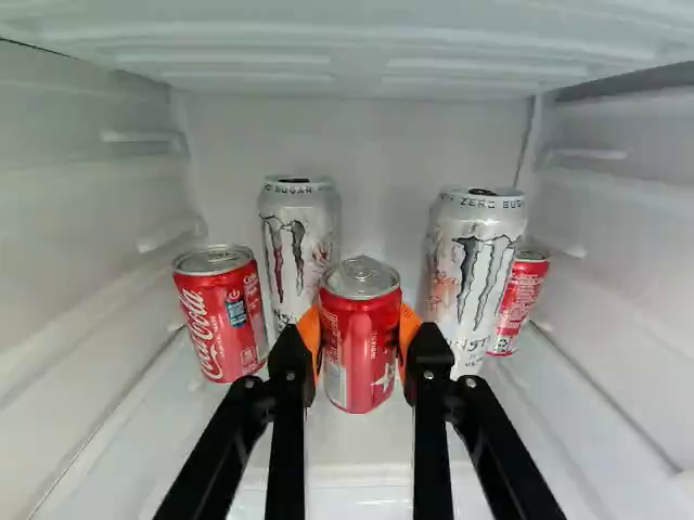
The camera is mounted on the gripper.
Compute the norm of the vector from the blue-labelled red can at (222, 325) to the surface at (582, 362). Answer in centimetres.
30.5 centimeters.

From this vantage point, how far off is the surface at (80, 488)? Answer in centimetres.
15.5 centimeters.

Which is the more distant of the blue-labelled red can at (222, 325) and the surface at (483, 200)?
The blue-labelled red can at (222, 325).

Guess how far the surface at (158, 91) is from the lens. Answer in centimetres.
22.4 centimeters.

How far do you reckon the surface at (80, 488) is from the surface at (135, 341)? Answer in centimetres.
9.7 centimeters.

